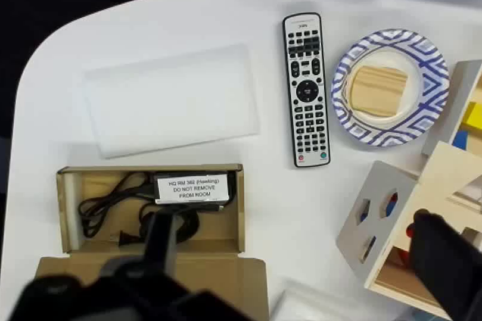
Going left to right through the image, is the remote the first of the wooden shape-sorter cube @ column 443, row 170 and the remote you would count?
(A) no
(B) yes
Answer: (B)
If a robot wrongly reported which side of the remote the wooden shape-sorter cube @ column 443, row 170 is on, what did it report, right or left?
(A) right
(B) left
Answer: (B)
